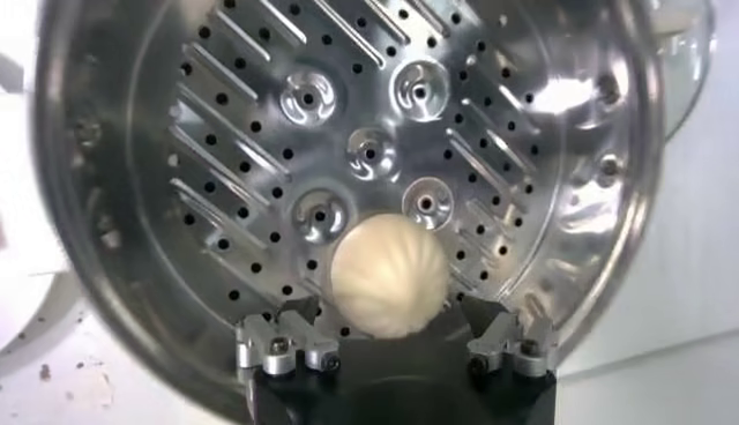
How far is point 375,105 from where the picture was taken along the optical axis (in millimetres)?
254

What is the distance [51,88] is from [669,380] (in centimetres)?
61.5

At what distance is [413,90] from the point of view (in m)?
0.26

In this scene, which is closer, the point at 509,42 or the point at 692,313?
the point at 509,42

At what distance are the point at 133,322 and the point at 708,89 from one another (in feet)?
2.21

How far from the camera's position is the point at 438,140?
265mm

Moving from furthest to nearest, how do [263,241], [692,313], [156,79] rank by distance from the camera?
[692,313] → [263,241] → [156,79]

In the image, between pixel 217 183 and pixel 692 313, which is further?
pixel 692 313

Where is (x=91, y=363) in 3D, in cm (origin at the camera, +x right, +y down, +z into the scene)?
(-26.1, 13.8, 34.7)

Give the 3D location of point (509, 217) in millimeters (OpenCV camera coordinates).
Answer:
(98, 3, 273)

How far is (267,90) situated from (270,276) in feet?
0.41

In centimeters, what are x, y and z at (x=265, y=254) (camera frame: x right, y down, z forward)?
(-7.4, 2.7, 25.6)

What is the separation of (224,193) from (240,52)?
8.7 cm

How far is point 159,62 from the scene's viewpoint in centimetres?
21.1

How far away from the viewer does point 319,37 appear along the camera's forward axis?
0.789 feet

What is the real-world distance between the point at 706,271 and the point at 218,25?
0.68m

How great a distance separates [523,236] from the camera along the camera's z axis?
27.2cm

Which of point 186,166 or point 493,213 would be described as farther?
point 493,213

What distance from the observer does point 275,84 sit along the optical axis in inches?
9.37

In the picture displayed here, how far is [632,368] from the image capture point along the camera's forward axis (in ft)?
1.54

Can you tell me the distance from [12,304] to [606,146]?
48.7 centimetres

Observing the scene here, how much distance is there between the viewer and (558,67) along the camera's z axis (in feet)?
0.82

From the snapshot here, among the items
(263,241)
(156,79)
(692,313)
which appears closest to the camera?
(156,79)
